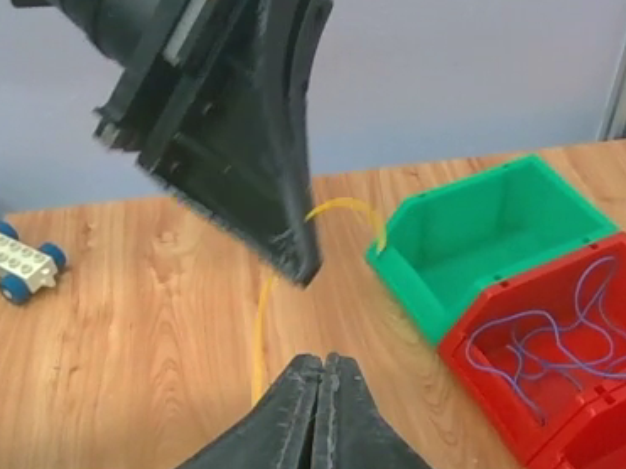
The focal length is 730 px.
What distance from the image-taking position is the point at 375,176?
2.578 ft

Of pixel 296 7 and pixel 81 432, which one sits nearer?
pixel 296 7

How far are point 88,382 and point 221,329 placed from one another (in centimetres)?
11.9

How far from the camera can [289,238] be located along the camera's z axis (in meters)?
0.309

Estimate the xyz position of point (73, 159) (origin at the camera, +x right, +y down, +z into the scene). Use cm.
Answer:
(-25.3, -7.9, 78.8)

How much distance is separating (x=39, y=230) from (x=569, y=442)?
54.7cm

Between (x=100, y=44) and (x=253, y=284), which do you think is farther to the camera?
(x=253, y=284)

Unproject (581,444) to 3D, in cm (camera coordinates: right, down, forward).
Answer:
(18.6, 14.6, 48.5)

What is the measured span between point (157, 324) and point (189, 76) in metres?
0.390

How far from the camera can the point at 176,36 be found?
28.8 cm

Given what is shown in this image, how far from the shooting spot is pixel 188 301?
0.666 m

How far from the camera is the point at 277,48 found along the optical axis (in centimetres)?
29.4

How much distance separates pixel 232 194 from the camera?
0.315 metres

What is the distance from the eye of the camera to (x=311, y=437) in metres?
0.097

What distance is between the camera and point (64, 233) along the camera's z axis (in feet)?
2.432

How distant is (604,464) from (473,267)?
0.735 ft

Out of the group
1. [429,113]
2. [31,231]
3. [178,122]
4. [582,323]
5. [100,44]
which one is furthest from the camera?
[429,113]

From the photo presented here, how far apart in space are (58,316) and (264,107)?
43.7 centimetres

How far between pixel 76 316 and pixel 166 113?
0.405 metres

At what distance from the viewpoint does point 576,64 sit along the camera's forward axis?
788 millimetres

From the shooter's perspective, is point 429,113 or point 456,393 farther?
point 429,113

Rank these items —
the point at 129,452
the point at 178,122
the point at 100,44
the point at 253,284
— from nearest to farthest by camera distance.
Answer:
the point at 178,122 → the point at 100,44 → the point at 129,452 → the point at 253,284

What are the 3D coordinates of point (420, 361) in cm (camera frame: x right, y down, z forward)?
(9.2, 10.8, 60.3)
